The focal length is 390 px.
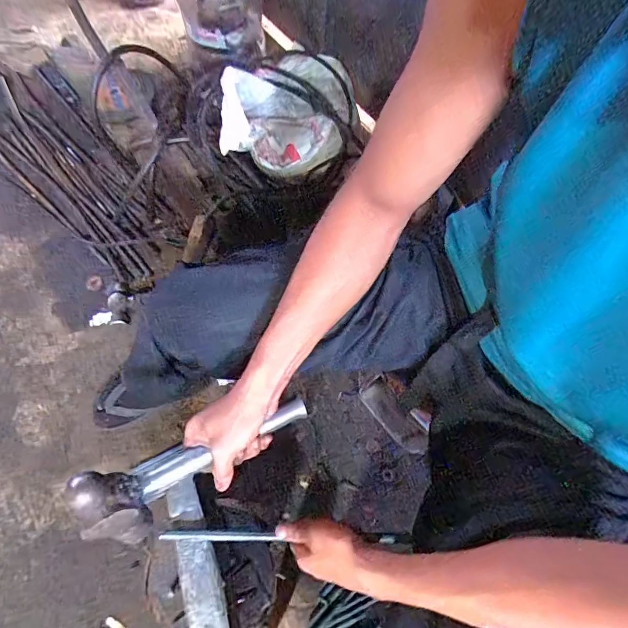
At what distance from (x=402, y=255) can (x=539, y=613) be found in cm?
33.6

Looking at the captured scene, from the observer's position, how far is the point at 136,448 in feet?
2.77

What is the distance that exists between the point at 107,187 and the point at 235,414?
0.96m

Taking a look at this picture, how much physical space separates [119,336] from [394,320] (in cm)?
74.2

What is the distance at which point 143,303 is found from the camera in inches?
38.44

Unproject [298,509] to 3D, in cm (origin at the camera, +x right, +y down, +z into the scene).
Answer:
(-3.3, 40.8, 81.7)

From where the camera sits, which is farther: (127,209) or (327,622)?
(127,209)

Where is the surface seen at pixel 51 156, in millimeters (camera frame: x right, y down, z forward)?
(-787, -472, 1172)

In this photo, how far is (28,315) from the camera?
96.0cm

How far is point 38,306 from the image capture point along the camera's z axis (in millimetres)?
971

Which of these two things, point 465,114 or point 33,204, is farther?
point 33,204

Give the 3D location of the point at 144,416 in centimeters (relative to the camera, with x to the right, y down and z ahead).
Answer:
(-37.0, 22.5, 85.6)

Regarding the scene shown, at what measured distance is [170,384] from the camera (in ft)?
3.09

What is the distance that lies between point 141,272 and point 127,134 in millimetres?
467

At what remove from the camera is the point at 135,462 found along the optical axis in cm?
84.3

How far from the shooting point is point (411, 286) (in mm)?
455

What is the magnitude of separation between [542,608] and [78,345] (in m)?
0.99

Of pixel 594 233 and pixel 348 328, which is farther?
pixel 348 328

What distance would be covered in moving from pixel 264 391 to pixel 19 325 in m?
0.85

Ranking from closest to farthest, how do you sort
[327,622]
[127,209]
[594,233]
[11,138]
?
[594,233]
[327,622]
[127,209]
[11,138]

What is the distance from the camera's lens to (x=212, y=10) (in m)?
1.11

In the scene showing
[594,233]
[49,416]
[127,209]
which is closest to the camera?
[594,233]

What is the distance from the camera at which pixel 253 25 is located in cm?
114.2
